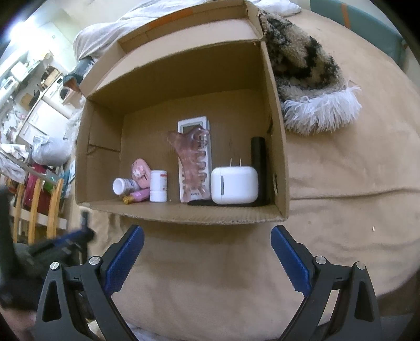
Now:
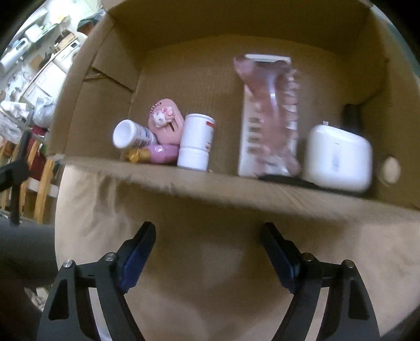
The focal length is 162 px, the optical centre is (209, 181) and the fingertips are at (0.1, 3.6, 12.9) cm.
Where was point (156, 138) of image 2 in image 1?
[138, 185]
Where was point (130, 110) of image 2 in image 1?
[120, 166]
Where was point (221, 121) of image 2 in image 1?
[173, 169]
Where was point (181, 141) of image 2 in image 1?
[150, 187]
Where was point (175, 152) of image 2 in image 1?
[148, 193]
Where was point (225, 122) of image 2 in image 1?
[173, 170]
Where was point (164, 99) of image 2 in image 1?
[138, 159]
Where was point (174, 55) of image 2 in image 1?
[140, 120]
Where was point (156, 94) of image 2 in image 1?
[134, 153]
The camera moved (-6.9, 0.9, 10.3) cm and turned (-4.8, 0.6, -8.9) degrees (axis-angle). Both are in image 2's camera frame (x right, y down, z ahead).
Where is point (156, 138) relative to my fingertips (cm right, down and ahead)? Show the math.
In image 1: (138, 185)
Lens distortion: too large to triangulate
Estimated depth ≈ 14.9 cm
Right of the camera ≈ -5.2 cm
Down from the camera ≈ -4.2 cm
Offset = (right, down, depth) - fingertips = (-5.2, -4.2, 14.9) - (0.1, 3.6, 12.9) = (-5.3, -7.8, 2.0) cm
Is that point where the fingertips would close? no
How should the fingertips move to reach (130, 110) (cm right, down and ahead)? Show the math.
In image 1: (120, 166)
Lens distortion: too large to triangulate
Estimated depth ≈ 17.8 cm
Right of the camera ≈ -10.2 cm
Down from the camera ≈ -9.2 cm
Offset = (right, down, depth) - fingertips = (-10.2, -9.2, 17.8) - (0.1, 3.6, 12.9) = (-10.3, -12.8, 4.9) cm
Is that point where the fingertips would close? no
